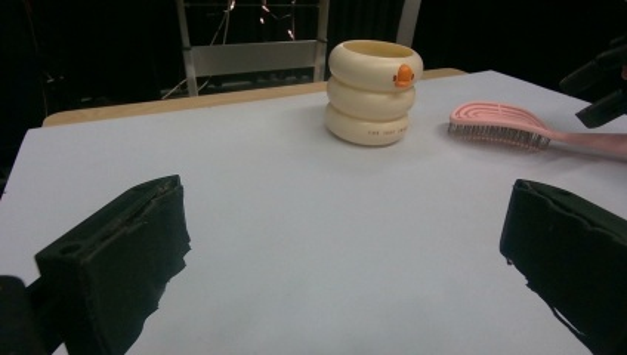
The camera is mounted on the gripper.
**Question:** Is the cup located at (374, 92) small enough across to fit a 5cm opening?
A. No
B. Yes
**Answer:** A. No

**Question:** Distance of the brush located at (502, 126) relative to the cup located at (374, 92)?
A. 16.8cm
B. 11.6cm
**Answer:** A. 16.8cm

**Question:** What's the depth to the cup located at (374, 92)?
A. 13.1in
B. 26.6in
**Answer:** A. 13.1in

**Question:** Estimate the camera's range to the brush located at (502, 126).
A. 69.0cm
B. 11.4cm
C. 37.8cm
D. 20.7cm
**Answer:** C. 37.8cm

